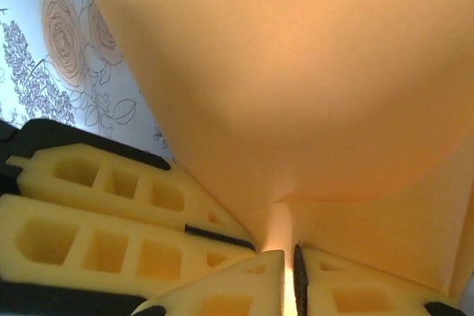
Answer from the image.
What vertical offset, in the gripper frame, lies between the orange sheet at pixel (296,69) and the gripper's approach axis (mm)? A rough figure will do. up 51
